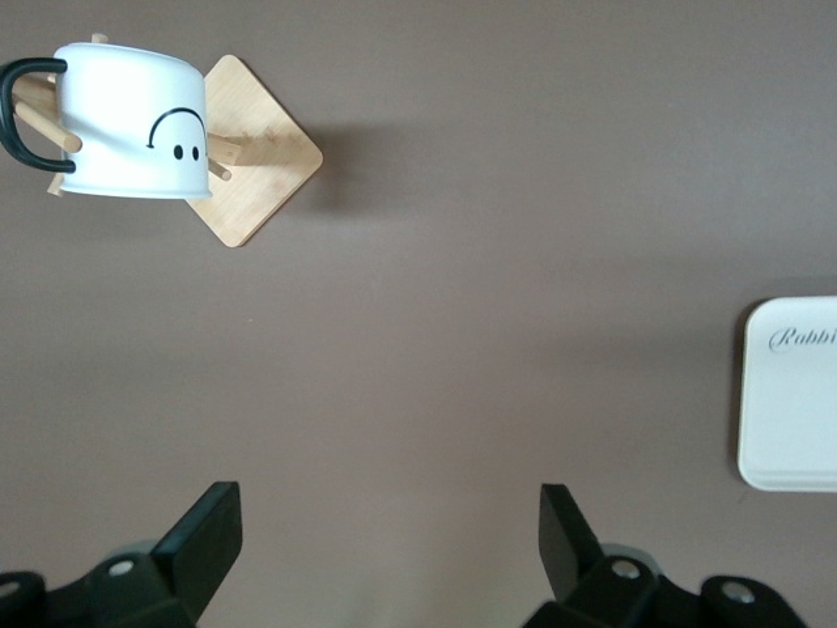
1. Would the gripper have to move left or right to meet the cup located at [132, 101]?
Measured against the claw, the cup located at [132, 101] lies left.
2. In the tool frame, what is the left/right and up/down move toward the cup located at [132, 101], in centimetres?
Aligning the claw with the cup located at [132, 101] in the end effector's frame takes 16.4 cm left and 18.0 cm up.
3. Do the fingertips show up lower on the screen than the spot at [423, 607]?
No.
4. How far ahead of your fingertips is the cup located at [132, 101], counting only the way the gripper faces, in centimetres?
Along where the gripper points, the separation between its tips and the cup located at [132, 101] is 15.3 cm.
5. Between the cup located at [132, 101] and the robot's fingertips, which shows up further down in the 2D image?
In the 2D image, the robot's fingertips appear further down.
